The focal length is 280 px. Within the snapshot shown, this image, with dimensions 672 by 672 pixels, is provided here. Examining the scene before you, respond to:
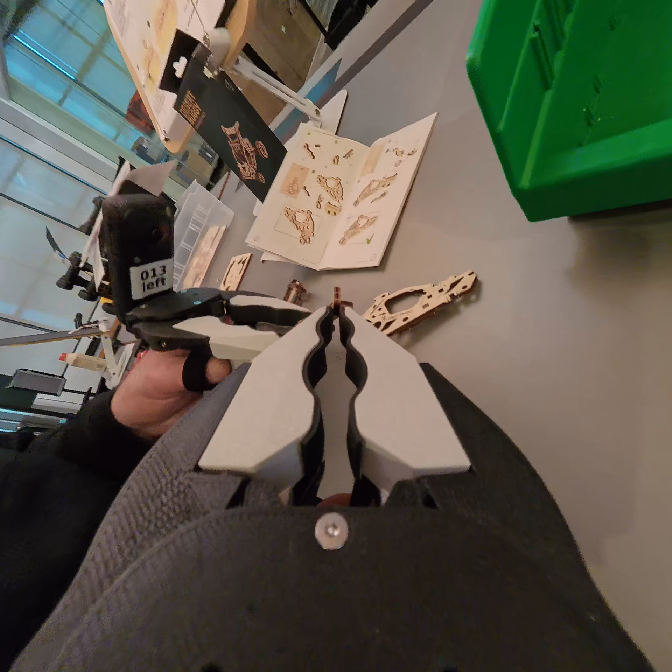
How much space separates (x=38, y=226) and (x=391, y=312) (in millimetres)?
5719

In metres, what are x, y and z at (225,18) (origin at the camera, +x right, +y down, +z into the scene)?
(-0.120, -0.343, 0.305)

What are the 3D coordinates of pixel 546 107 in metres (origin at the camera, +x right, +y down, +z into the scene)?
(0.096, -0.104, 0.129)

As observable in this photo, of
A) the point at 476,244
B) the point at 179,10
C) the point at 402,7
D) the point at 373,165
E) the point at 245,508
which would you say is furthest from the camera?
the point at 402,7

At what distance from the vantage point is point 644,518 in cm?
10.1

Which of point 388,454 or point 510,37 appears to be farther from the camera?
point 510,37

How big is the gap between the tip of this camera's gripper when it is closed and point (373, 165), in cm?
23.4

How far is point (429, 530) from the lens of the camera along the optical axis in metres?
0.049

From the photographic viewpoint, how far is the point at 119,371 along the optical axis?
105.0 cm

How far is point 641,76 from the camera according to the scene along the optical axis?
0.151m

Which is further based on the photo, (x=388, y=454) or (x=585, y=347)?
(x=585, y=347)

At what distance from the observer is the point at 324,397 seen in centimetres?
24.2

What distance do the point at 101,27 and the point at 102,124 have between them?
1.493 m

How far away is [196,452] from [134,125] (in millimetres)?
6420

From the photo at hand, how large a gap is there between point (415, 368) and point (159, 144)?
238.87 inches

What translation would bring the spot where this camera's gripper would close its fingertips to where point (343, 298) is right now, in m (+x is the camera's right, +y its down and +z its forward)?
(0.007, -0.021, 0.119)

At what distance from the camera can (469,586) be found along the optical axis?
1.70 inches

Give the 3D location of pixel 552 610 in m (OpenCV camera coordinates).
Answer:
(0.032, 0.040, 0.041)

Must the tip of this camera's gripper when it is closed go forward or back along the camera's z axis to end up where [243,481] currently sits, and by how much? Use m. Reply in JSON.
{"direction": "back", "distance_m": 0.092}

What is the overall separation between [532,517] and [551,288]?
0.439ft

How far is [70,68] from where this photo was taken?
161.71 inches

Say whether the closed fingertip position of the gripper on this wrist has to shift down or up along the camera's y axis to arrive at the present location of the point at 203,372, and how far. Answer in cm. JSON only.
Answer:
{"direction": "down", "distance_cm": 4.3}

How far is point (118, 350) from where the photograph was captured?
1184 mm

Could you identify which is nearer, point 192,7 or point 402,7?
point 192,7

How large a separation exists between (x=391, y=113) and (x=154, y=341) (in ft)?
1.156

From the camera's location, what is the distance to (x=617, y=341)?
12.3cm

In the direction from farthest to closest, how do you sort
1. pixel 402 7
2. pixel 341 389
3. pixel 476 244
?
pixel 402 7
pixel 341 389
pixel 476 244
